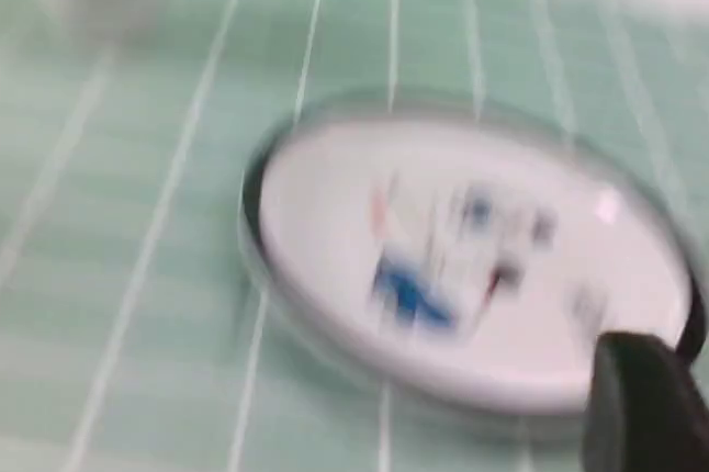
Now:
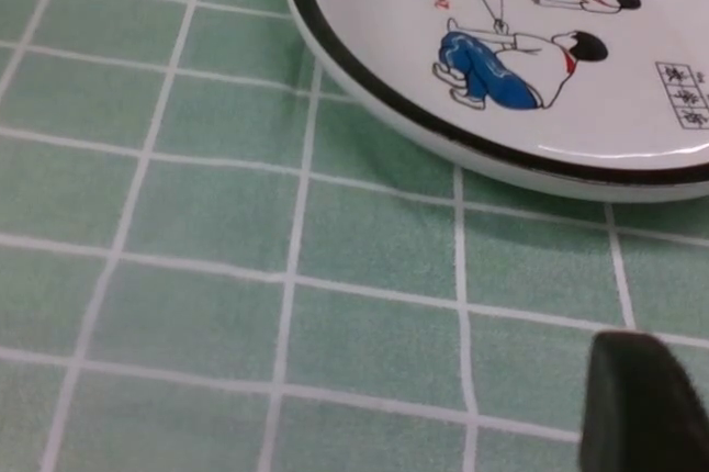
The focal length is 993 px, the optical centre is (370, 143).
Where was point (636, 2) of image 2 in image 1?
[548, 240]
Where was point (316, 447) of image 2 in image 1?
out of view
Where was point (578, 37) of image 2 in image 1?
[498, 267]
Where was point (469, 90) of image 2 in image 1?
[396, 318]
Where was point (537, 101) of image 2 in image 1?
[457, 329]
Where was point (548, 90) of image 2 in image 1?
[467, 319]
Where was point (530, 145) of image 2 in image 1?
[448, 373]
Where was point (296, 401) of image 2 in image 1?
out of view
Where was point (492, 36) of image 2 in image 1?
[420, 265]
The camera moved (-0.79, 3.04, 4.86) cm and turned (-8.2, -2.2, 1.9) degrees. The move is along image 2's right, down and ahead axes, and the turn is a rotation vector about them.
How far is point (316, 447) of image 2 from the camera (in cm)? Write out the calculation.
Same point in image 1: out of view, so can't triangulate
Depth: about 24.3 cm
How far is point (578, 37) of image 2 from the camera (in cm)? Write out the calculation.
Same point in image 1: (498, 267)
Lens distortion: small
With the camera's turn undone = (498, 267) rotated by (8.2, 2.2, -1.9) degrees = (538, 120)
Disparity in y = 120 - 37 = 83 px
Pixels from centre = 120 - 143 = -23 px
Depth = (focal length * move down - pixels from centre * move ahead) / disparity = (993 * 3.04 - (-23) * 4.86) / 83 = (3018.72 - (-111.78)) / 83 = 3130.5 / 83 = 37.7 cm
